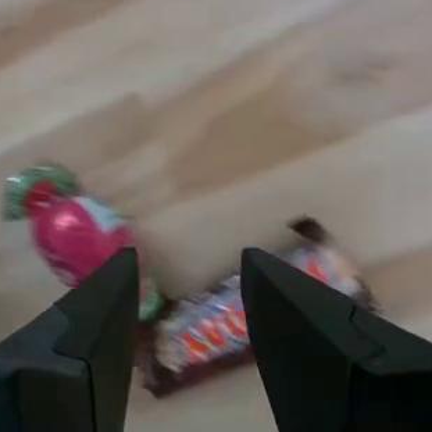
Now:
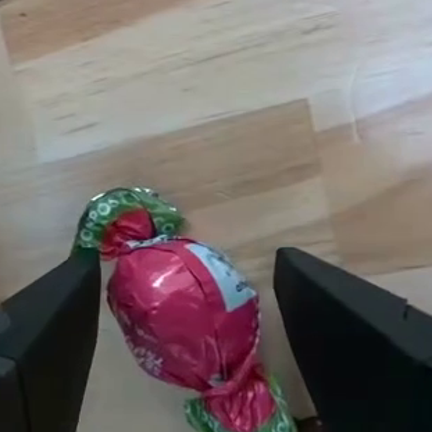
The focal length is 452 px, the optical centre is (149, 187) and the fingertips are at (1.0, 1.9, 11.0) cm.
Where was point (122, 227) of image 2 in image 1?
[36, 194]
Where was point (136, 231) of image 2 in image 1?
[46, 195]
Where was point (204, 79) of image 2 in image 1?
[70, 89]
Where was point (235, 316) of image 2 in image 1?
[112, 237]
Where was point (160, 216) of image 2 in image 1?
[59, 183]
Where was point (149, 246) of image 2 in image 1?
[55, 204]
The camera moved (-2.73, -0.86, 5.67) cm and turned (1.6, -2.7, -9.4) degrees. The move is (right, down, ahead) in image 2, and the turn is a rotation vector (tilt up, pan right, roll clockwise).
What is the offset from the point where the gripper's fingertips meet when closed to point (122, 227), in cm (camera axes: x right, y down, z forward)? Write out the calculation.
Match in image 1: (36, 194)
Lens distortion: small
Corrected for the turn = (36, 194) rotated by (-1.6, 2.7, 9.4) degrees = (58, 190)
Parallax in x = 58 - 122 = -64 px
Pixels from centre = 58 - 149 = -91 px
Depth = (focal length · move right - pixels from centre · move ahead) / parallax = (452 · (-2.73) - (-91) · 5.67) / (-64) = (-1233.96 - (-515.97)) / (-64) = -717.99 / (-64) = 11.2 cm
Right of the camera = (x - centre x) · depth / focal length = (122 - 149) · 11.2 / 452 = -0.7 cm
Down from the camera = (y - centre y) · depth / focal length = (227 - 187) · 11.2 / 452 = 1.0 cm
Offset = (right, down, depth) - fingertips = (-0.7, 1.0, 11.2) - (1.0, 1.9, 11.0) = (-1.7, -0.9, 0.2) cm
Would closing now pinch that exact spot? maybe
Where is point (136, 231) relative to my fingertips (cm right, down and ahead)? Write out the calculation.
Match in image 1: (46, 195)
Lens distortion: small
Corrected for the turn = (46, 195) rotated by (-1.6, 2.7, 9.4) degrees = (67, 192)
Parallax in x = 67 - 136 = -69 px
Pixels from centre = 67 - 149 = -82 px
Depth = (focal length · move right - pixels from centre · move ahead) / parallax = (452 · (-2.73) - (-82) · 5.67) / (-69) = (-1233.96 - (-464.94)) / (-69) = -769.02 / (-69) = 11.1 cm
Right of the camera = (x - centre x) · depth / focal length = (136 - 149) · 11.1 / 452 = -0.3 cm
Down from the camera = (y - centre y) · depth / focal length = (231 - 187) · 11.1 / 452 = 1.1 cm
Offset = (right, down, depth) - fingertips = (-0.3, 1.1, 11.1) - (1.0, 1.9, 11.0) = (-1.3, -0.8, 0.1) cm
Would closing now pinch that exact spot? yes
